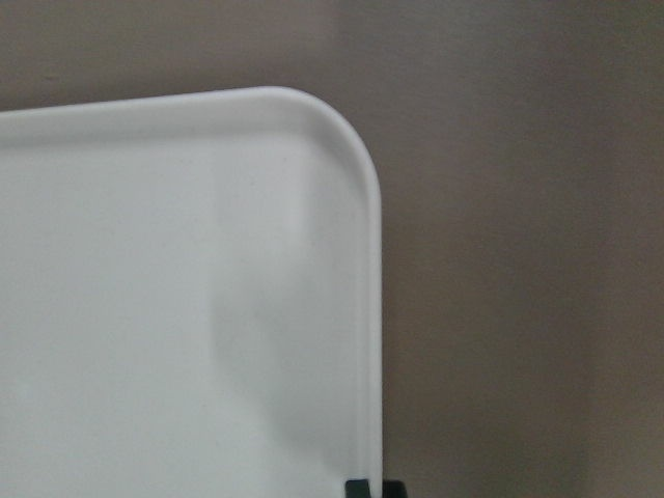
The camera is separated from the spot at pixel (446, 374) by 18.4cm.
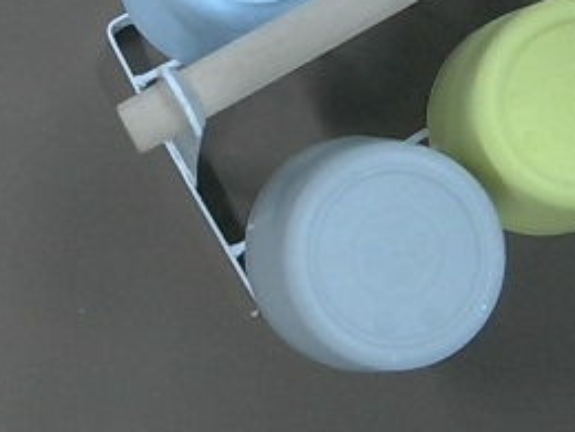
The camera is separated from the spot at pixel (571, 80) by 27.1cm.
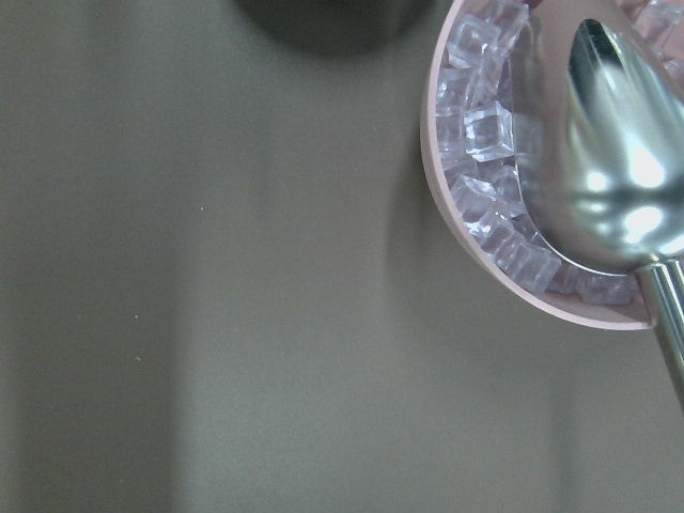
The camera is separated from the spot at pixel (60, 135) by 28.8cm.
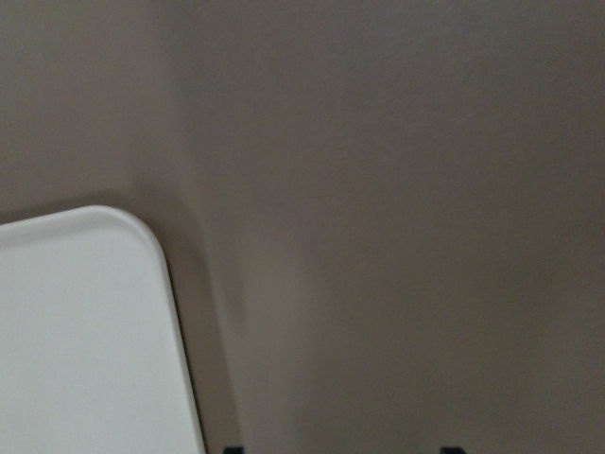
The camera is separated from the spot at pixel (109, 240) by 23.2cm.
